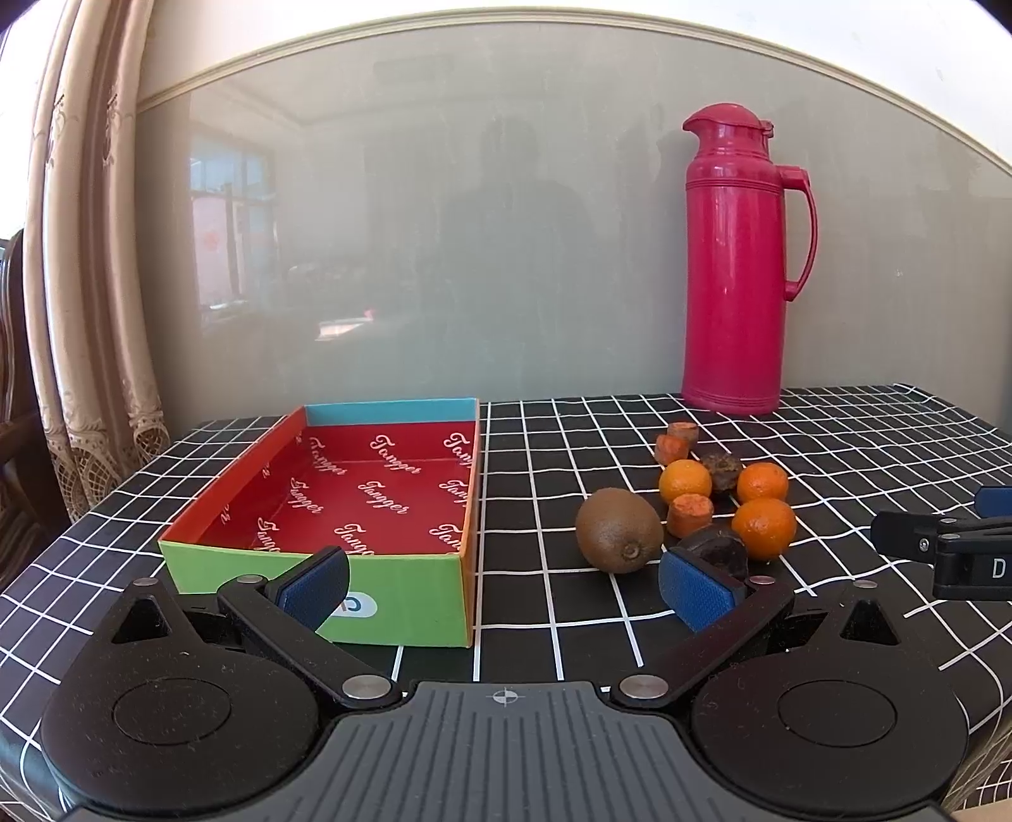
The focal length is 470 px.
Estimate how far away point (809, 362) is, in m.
0.613
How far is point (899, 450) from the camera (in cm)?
38.5
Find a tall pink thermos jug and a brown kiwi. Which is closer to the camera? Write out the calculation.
Tall pink thermos jug: pixel (739, 286), depth ≈ 47.3 cm
Brown kiwi: pixel (620, 532), depth ≈ 24.9 cm
Compare the depths: 24.9 < 47.3
Closer to the camera: brown kiwi
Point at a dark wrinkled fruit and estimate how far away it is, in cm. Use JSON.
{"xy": [715, 543], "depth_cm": 21.8}
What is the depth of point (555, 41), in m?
0.459
